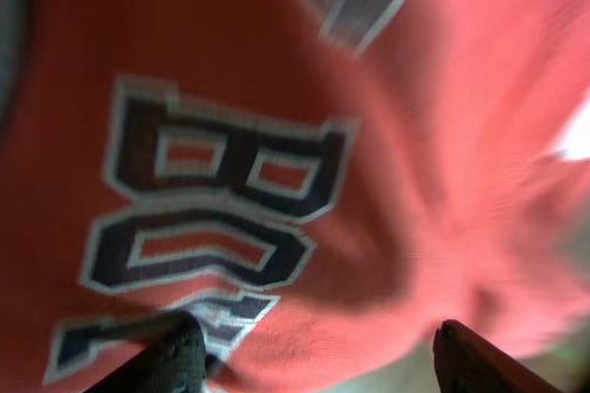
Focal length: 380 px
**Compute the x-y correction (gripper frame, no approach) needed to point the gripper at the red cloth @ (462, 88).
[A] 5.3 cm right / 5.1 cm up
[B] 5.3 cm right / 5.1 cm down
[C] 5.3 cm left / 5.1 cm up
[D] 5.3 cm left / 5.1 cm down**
A

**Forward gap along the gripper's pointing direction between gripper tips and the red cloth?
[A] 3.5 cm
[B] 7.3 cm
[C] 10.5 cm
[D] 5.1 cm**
B

